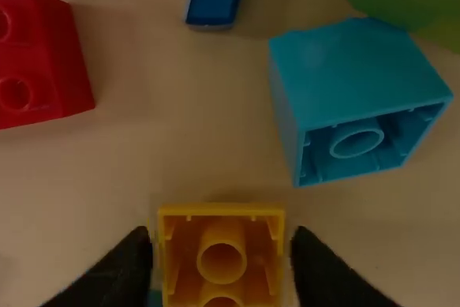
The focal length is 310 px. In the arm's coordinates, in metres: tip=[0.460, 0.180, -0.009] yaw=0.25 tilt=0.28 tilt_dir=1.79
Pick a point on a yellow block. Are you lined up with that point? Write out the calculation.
Yellow block: at (222, 211)
Spot straight below the gripper: (220, 244)
Offset right in the picture ≈ 0.000 m
Offset up in the picture ≈ 0.016 m
Picture right, in the arm's axes = (cos(yaw), sin(yaw)) = (cos(0.25), sin(0.25)) = (0.969, 0.247)
Picture up, in the arm's axes = (-sin(yaw), cos(yaw)) = (-0.247, 0.969)
Move = offset right × picture right + offset up × picture up = 0.000 × (0.969, 0.247) + 0.016 × (-0.247, 0.969) = (-0.004, 0.016) m
New position = tip + move = (0.460, 0.180) + (-0.004, 0.016) = (0.456, 0.196) m
Length of the move = √((-0.004)² + 0.016²) = 0.016 m
Lined up (within 0.02 m)? 0.016 < 0.02, so yes
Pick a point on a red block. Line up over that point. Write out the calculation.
Red block: at (35, 58)
Spot straight below the gripper: (220, 244)
Offset right in the picture ≈ -0.047 m
Offset up in the picture ≈ 0.056 m
Picture right, in the arm's axes = (cos(yaw), sin(yaw)) = (cos(0.25), sin(0.25)) = (0.969, 0.247)
Picture up, in the arm's axes = (-sin(yaw), cos(yaw)) = (-0.247, 0.969)
Move = offset right × picture right + offset up × picture up = -0.047 × (0.969, 0.247) + 0.056 × (-0.247, 0.969) = (-0.059, 0.043) m
New position = tip + move = (0.460, 0.180) + (-0.059, 0.043) = (0.401, 0.223) m
Length of the move = √((-0.059)² + 0.043²) = 0.073 m
Already lined up (within 0.02 m)? 0.073 ≥ 0.02, so no
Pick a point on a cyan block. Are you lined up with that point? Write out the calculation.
Cyan block: at (358, 70)
Spot straight below the gripper: (220, 244)
Offset right in the picture ≈ 0.032 m
Offset up in the picture ≈ 0.053 m
Picture right, in the arm's axes = (cos(yaw), sin(yaw)) = (cos(0.25), sin(0.25)) = (0.969, 0.247)
Picture up, in the arm's axes = (-sin(yaw), cos(yaw)) = (-0.247, 0.969)
Move = offset right × picture right + offset up × picture up = 0.032 × (0.969, 0.247) + 0.053 × (-0.247, 0.969) = (0.018, 0.059) m
New position = tip + move = (0.460, 0.180) + (0.018, 0.059) = (0.478, 0.239) m
Length of the move = √(0.018² + 0.059²) = 0.062 m
Lined up (within 0.02 m)? 0.062 ≥ 0.02, so no
